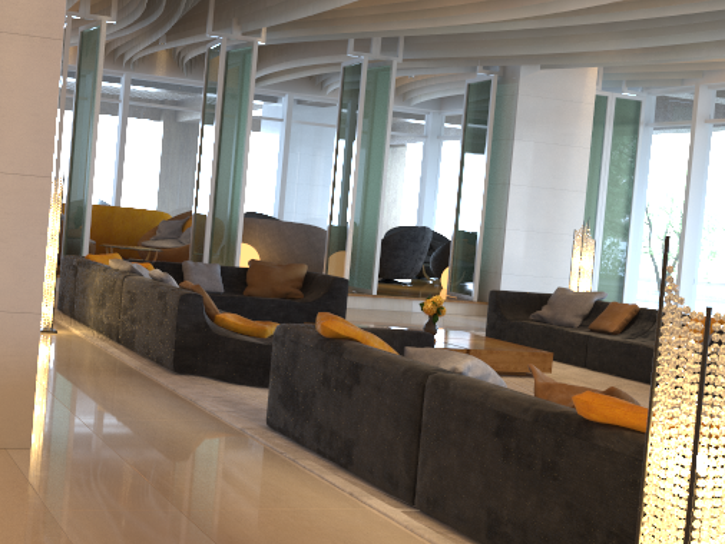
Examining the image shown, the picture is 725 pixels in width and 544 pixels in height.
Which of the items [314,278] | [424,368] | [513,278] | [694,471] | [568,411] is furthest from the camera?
[513,278]

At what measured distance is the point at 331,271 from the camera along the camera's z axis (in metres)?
17.8

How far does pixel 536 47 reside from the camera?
1628 centimetres

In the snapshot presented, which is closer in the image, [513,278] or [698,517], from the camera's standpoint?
[698,517]

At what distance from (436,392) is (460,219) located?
44.8ft

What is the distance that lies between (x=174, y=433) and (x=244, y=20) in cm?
1053

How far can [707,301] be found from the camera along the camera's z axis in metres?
17.8

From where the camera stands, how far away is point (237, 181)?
1666cm

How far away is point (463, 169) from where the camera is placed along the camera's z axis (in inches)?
734

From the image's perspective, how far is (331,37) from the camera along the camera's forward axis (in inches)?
649

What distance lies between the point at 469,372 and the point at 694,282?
13375mm

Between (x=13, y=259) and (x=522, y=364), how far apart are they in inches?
222

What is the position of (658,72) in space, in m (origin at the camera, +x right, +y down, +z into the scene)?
(4.23, -2.86, 18.36)

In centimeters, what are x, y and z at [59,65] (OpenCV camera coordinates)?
(-138, -94, 572)

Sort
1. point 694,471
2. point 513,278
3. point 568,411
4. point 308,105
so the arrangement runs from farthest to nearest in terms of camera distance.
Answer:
point 308,105 > point 513,278 > point 568,411 > point 694,471

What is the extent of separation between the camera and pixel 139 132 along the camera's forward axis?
23.3 m

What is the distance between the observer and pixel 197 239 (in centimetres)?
1693

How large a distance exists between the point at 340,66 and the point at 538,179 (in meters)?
3.95

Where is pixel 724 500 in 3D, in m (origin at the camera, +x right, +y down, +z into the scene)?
(0.81, 0.51, 2.89)

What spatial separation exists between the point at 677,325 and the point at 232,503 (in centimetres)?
256

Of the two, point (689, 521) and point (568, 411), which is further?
point (568, 411)

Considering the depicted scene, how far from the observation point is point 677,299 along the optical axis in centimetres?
293

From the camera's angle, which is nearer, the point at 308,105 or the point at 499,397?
the point at 499,397
